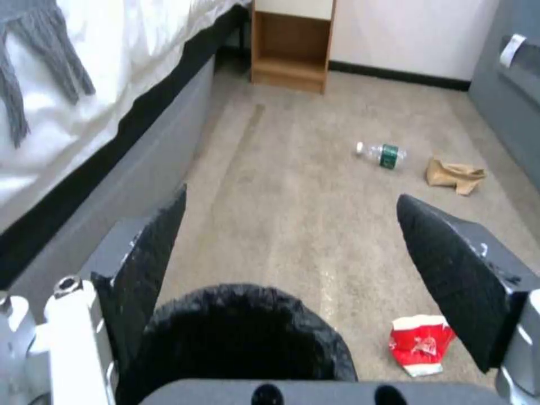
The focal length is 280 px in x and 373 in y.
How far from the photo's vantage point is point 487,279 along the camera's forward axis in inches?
3.33

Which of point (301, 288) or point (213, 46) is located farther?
point (213, 46)

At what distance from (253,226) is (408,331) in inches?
17.11

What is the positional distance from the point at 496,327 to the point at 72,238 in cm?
58.8

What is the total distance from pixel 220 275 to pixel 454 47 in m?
1.61

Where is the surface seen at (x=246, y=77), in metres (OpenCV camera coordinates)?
(-0.121, -0.511, 1.509)

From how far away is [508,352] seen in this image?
0.266ft

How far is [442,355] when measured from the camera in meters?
0.57

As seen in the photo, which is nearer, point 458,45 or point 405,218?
point 405,218

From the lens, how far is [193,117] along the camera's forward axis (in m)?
0.92

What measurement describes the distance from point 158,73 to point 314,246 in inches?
20.21

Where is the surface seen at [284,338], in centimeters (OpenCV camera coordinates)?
(1.9, 12.2, 32.7)

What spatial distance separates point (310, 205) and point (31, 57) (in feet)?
2.29

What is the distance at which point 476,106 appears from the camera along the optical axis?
144.3 centimetres

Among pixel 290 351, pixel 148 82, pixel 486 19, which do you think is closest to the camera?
pixel 290 351

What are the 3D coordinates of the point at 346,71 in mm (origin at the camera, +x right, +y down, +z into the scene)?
(475, -598, 1669)

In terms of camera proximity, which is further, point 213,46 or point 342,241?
point 213,46

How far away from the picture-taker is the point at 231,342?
0.35 metres

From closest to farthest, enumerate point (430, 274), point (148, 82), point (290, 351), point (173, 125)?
point (430, 274) < point (290, 351) < point (148, 82) < point (173, 125)

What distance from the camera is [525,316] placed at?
76mm

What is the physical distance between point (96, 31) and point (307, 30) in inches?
52.78

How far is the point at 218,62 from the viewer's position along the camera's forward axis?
162.8cm

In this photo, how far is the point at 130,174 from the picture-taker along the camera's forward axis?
0.61m
